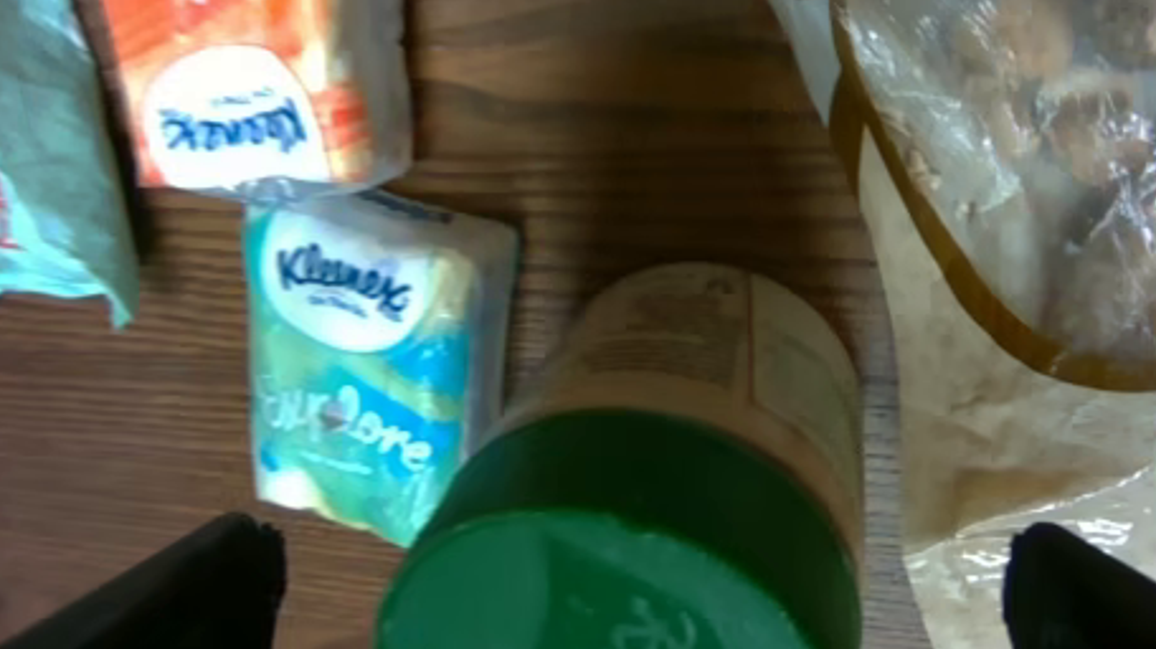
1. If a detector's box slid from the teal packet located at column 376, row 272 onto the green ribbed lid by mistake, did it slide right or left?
right
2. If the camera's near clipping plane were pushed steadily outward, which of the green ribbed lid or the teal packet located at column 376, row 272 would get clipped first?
the green ribbed lid
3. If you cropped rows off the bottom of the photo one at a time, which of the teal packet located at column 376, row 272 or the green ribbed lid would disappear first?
the green ribbed lid
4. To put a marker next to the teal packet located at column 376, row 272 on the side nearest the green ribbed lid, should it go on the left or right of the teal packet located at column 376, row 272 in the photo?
right
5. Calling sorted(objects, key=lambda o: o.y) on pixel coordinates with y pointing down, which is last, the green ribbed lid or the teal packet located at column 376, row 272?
the green ribbed lid
